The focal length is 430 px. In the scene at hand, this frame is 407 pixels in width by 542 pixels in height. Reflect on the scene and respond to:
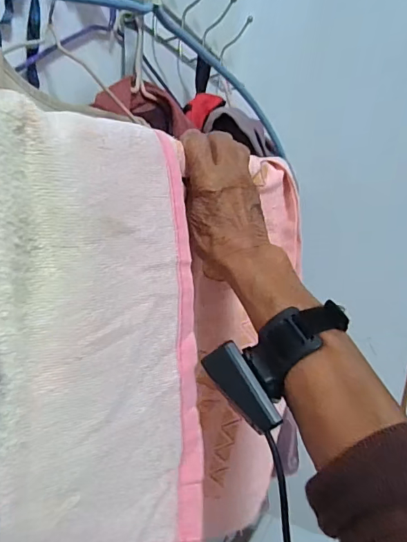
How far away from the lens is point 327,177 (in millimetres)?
1107

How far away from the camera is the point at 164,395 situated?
0.321 metres

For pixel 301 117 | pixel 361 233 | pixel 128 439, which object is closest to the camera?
pixel 128 439

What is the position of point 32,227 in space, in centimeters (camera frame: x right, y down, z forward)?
(-9.7, -2.4, 23.7)

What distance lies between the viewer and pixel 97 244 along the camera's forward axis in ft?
0.870

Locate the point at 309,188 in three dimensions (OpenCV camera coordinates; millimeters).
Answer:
(258, -201, 1143)

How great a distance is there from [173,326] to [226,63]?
752 mm

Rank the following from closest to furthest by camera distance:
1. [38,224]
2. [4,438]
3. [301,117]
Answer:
[4,438]
[38,224]
[301,117]

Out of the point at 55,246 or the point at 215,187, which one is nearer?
the point at 55,246

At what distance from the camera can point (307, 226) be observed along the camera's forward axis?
115.3cm

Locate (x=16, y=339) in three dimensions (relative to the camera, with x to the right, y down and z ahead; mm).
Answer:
(-96, 35, 210)

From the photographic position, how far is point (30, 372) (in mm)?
245

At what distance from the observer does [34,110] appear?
243 millimetres

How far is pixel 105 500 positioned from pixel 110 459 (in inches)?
1.18

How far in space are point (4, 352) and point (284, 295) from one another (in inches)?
7.73

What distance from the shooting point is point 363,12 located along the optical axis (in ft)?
3.301

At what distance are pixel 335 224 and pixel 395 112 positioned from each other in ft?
0.854

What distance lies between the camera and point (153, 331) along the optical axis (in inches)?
12.39

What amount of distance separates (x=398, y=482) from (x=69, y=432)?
0.187 m

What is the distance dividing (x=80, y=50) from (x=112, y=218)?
34.7 centimetres

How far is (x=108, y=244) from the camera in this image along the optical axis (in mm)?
277

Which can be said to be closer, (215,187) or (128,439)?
(128,439)

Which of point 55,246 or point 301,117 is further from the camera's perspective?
point 301,117
